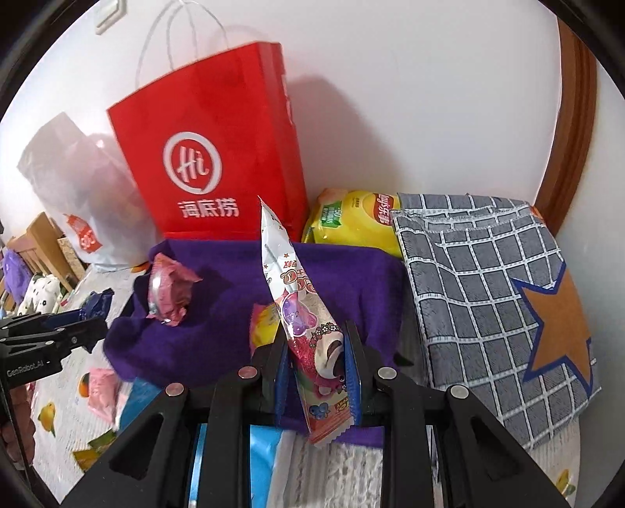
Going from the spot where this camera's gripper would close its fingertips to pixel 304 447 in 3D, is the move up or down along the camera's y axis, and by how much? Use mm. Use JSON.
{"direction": "down", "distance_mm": 125}

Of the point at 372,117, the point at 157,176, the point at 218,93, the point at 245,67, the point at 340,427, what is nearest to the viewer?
the point at 340,427

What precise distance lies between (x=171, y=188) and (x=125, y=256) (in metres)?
0.18

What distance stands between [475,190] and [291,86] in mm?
338

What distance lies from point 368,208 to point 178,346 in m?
0.30

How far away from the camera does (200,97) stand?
0.572 feet

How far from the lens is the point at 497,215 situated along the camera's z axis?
26.4cm

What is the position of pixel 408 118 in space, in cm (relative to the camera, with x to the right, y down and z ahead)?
(12.9, -20.7, 27.7)

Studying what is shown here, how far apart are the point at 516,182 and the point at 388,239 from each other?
29.7 cm

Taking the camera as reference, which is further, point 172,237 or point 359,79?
point 172,237

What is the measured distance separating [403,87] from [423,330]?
30.2cm

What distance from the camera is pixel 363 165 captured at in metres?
0.34

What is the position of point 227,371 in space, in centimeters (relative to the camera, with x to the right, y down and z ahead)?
(-9.4, 11.0, 22.1)

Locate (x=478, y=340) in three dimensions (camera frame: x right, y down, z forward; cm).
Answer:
(16.0, 7.4, 19.3)

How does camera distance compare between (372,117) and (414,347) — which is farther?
(372,117)

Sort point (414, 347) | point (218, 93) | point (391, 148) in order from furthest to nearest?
point (391, 148) > point (414, 347) > point (218, 93)

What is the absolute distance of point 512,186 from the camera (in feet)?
1.03

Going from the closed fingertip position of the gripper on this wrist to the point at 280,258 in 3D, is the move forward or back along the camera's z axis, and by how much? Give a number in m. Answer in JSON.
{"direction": "back", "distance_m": 0.020}

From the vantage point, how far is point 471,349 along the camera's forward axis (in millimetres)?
185

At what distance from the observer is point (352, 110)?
281mm

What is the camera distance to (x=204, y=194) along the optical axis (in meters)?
0.27

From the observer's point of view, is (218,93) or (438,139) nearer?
(218,93)

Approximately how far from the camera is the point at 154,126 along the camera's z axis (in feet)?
0.64

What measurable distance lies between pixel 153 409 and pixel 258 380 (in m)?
0.04

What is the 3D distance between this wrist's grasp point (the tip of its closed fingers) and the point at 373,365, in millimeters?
51

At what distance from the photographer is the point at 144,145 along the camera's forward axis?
21.4cm

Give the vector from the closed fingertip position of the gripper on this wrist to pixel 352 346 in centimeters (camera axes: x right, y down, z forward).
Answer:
(1.3, -0.5, -3.9)
